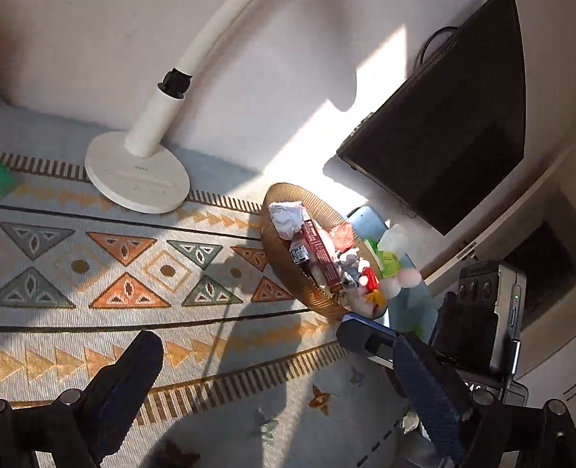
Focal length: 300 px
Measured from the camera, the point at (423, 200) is 82.7 centimetres away.
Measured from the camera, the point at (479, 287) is 18.4 centimetres away.
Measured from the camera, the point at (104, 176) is 30.0 centimetres away.
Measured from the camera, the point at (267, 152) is 59.1 centimetres away.
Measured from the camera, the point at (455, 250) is 187.0 centimetres away.
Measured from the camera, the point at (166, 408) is 20.2 centimetres away.
